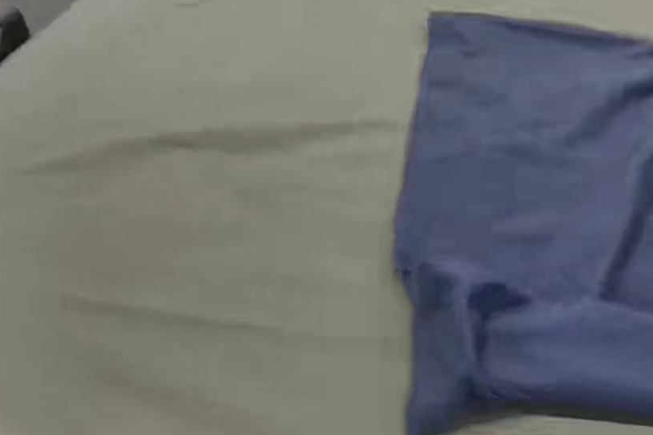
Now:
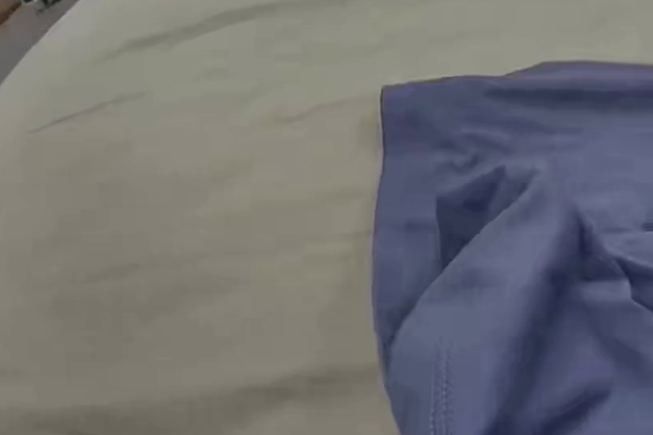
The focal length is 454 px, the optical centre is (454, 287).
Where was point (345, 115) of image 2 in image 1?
[401, 22]
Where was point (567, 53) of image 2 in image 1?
[550, 14]
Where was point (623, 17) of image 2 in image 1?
[599, 3]
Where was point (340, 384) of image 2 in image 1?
[373, 122]
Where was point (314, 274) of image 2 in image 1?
[369, 81]
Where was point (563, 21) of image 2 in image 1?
out of view
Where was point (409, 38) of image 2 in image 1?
out of view
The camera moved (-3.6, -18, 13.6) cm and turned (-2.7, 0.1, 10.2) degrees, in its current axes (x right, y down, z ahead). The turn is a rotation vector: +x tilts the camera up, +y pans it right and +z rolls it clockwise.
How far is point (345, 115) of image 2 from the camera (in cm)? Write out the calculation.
Match in image 1: (401, 22)
Lens distortion: too large to triangulate
Depth by eye: about 29.9 cm
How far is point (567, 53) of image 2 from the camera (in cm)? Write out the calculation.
Match in image 1: (550, 14)
Lens distortion: too large to triangulate
Depth by eye: about 32.3 cm
